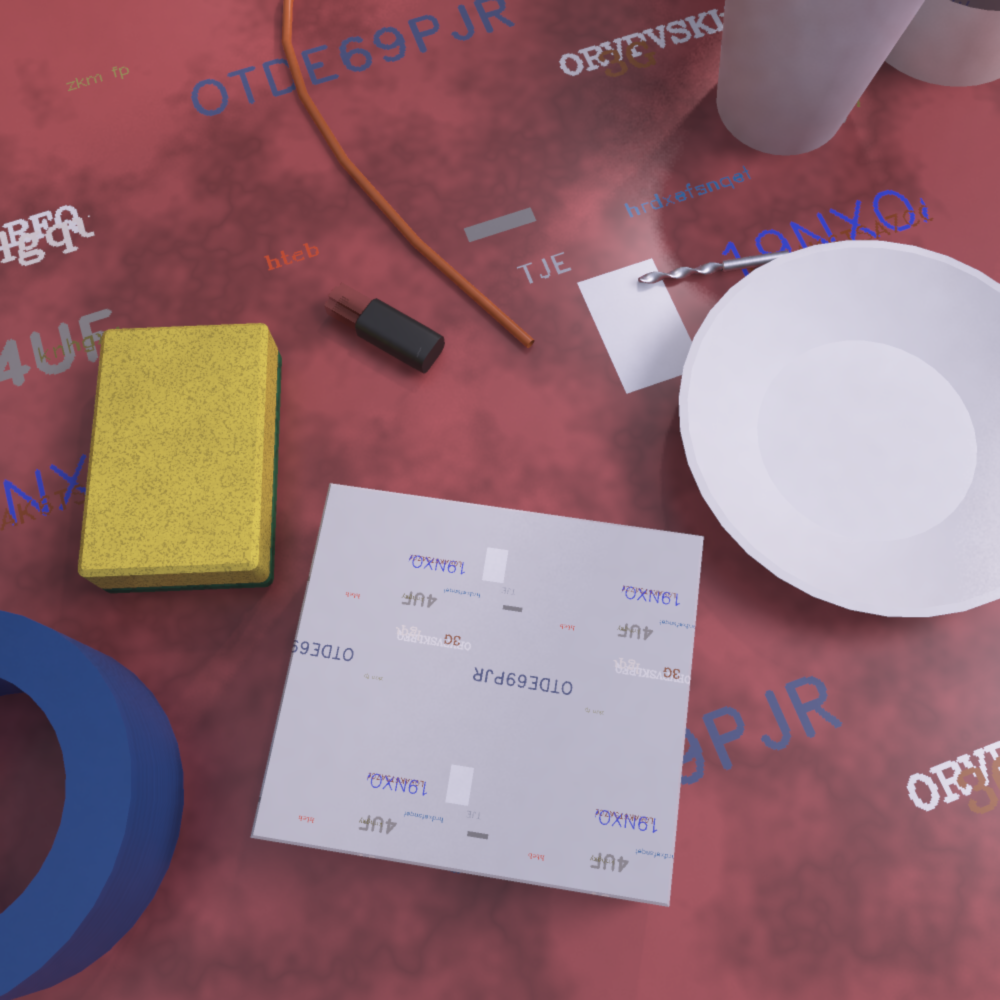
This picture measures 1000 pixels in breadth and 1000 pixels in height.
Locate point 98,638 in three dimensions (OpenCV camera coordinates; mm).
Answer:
(-138, 48, 347)

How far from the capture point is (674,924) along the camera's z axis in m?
0.315

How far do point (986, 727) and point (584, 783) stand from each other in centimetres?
14.4

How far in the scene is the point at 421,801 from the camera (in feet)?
0.940

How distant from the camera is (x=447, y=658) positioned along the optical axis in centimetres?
30.0

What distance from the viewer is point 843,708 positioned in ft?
1.102

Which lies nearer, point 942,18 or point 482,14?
point 942,18

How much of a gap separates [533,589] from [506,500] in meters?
0.062

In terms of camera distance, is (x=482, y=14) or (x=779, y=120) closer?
(x=779, y=120)

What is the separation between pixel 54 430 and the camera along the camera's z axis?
1.224ft

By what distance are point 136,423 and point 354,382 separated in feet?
0.260

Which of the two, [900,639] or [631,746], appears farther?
[900,639]

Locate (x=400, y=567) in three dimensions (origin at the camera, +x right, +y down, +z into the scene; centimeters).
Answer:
(-3.1, 2.1, 30.9)

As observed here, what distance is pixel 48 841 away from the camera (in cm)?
32.6

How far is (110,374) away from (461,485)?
5.07 inches

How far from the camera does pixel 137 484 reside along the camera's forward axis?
13.33 inches

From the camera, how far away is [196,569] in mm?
330
